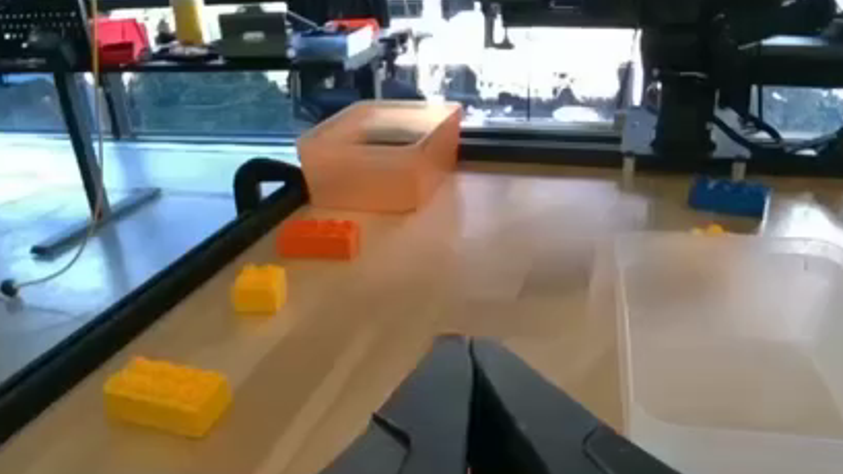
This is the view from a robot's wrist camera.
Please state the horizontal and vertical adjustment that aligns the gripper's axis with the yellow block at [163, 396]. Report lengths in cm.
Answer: Move the gripper 14.3 cm to the left and 14.2 cm down.
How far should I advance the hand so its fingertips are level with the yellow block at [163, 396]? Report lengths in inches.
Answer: Roughly 8.6 in ahead of the tips.
